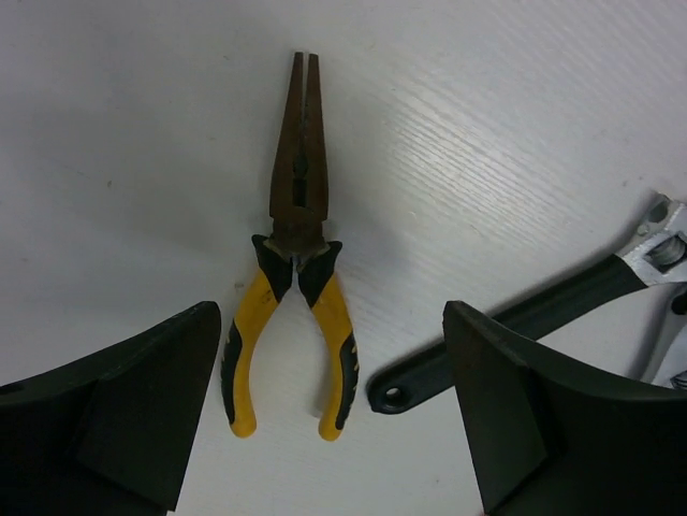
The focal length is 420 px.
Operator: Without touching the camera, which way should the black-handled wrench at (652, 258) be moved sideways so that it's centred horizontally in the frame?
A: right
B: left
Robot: B
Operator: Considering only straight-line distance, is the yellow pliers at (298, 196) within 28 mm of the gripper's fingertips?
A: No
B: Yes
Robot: A
